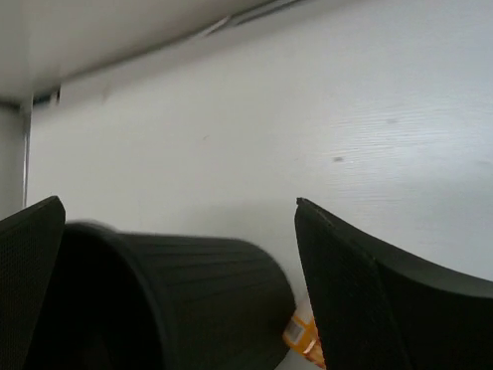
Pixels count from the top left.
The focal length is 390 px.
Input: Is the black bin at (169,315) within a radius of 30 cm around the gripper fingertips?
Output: Yes.
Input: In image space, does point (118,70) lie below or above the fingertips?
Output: Above.
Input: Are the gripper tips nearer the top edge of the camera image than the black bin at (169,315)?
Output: Yes.
